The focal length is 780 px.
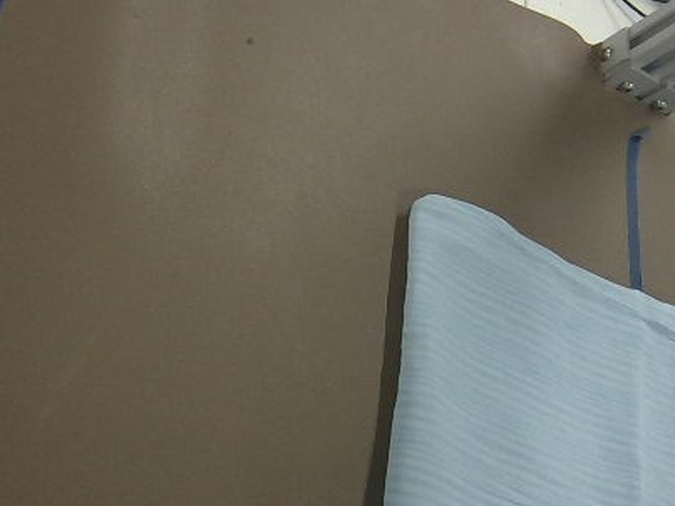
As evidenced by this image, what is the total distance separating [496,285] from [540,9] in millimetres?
387

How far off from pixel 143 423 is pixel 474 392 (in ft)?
0.576

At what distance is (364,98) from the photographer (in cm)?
42.6

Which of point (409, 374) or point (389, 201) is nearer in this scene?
point (409, 374)

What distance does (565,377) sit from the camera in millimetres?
439

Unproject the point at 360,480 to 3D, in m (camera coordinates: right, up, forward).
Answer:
(0.010, -0.102, 0.350)

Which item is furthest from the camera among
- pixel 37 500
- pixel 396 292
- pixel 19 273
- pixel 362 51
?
pixel 362 51

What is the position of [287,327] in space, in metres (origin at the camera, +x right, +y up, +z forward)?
(-0.023, -0.034, 0.355)

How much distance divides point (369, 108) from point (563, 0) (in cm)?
40.2

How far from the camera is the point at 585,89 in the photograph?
20.91 inches

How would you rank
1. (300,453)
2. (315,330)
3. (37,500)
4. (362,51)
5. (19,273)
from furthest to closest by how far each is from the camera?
(362,51) → (315,330) → (300,453) → (19,273) → (37,500)

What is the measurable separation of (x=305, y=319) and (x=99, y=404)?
105 mm

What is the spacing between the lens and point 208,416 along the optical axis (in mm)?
320

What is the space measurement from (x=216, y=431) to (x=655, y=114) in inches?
15.82

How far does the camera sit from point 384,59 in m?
0.444

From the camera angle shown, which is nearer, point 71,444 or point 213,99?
point 71,444

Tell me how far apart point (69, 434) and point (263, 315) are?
3.99 inches

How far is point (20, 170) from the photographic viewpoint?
12.22 inches

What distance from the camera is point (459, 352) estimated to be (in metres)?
0.404

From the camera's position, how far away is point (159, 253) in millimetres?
332

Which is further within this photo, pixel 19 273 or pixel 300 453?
pixel 300 453

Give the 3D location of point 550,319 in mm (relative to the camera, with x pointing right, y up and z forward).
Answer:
(118, -37, 446)

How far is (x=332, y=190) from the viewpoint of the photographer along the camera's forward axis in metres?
0.395
